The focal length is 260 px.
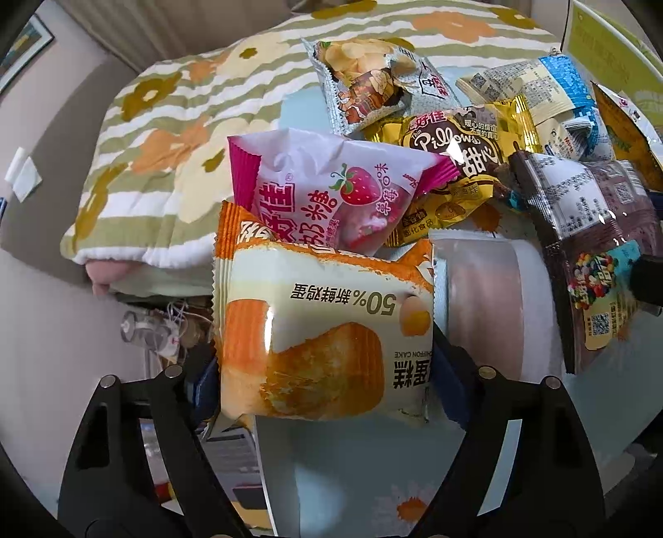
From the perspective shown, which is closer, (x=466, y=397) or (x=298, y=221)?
(x=466, y=397)

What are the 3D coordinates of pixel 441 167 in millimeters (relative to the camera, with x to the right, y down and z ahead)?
(50, -39, 104)

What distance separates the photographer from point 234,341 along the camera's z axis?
78 mm

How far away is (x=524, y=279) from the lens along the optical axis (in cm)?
9.4

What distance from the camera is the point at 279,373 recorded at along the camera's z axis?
0.075 meters

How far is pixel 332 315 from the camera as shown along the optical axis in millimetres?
84

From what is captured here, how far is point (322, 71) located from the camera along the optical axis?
0.142m

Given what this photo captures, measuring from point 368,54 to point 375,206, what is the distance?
0.368 ft

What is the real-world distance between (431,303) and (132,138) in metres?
0.885

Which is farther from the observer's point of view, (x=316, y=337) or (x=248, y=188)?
(x=248, y=188)

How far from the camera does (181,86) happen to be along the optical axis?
664 mm

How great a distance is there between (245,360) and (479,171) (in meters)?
0.126

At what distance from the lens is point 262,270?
0.275 feet

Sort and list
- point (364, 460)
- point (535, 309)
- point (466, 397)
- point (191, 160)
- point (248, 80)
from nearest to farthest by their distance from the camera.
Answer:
point (466, 397)
point (535, 309)
point (364, 460)
point (191, 160)
point (248, 80)

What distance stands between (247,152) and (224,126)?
0.539 m

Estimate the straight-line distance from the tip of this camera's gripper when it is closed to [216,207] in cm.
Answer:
37.5

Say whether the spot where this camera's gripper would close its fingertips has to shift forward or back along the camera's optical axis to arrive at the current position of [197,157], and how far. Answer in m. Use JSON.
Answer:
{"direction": "forward", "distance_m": 0.352}

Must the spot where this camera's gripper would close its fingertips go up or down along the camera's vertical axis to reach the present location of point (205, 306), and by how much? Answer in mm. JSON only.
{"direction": "down", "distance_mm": 152}

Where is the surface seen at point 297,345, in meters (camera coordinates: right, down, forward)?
(-0.012, 0.030, 0.079)

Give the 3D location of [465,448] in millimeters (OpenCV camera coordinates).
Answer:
(33, 48, 42)

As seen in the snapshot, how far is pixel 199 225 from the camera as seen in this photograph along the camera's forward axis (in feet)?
1.375

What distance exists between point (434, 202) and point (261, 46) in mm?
911

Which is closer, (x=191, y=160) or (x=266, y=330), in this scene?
(x=266, y=330)

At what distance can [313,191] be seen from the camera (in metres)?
0.107

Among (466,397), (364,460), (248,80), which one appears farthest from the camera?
(248,80)

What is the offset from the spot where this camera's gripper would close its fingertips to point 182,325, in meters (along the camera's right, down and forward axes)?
(-0.558, 0.231, 0.676)

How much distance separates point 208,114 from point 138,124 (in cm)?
29.3
